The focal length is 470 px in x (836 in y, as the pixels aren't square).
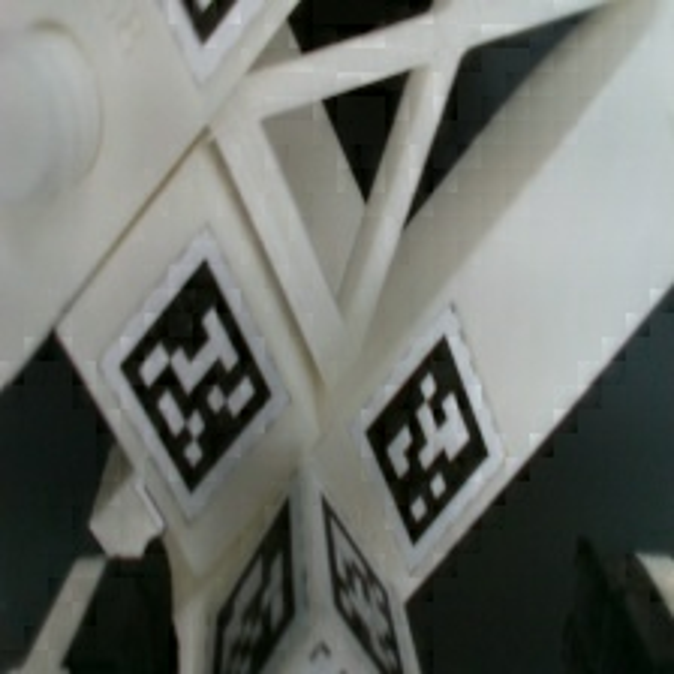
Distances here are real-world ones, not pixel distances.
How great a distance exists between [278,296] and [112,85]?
0.116 ft

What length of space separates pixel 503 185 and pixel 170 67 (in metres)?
0.065

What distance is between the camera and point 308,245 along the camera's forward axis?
0.306 feet

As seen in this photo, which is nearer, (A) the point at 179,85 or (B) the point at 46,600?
(A) the point at 179,85

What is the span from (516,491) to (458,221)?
13.1cm

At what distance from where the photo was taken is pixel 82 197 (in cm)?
8.0

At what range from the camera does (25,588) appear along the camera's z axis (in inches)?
7.76

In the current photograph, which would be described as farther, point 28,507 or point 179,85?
point 28,507

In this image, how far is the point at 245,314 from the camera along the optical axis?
0.091 metres

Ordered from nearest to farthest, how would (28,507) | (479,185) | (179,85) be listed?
(179,85) → (479,185) → (28,507)

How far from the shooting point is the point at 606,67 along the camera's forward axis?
9.3cm

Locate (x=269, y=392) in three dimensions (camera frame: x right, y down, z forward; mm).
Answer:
(-14, 7, 93)

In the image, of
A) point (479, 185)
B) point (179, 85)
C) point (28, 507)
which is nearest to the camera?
point (179, 85)

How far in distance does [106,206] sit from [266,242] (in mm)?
28

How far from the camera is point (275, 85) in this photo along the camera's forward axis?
8.8 centimetres

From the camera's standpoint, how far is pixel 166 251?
0.284ft

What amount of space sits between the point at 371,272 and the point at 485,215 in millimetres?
27

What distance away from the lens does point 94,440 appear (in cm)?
18.4

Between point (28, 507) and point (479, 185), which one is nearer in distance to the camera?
point (479, 185)

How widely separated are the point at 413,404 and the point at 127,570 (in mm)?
50

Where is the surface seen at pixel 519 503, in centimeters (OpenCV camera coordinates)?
(7.8, 4.3, 21.1)

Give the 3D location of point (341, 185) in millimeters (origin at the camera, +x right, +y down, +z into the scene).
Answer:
(0, -26, 152)

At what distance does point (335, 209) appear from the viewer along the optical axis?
152 millimetres
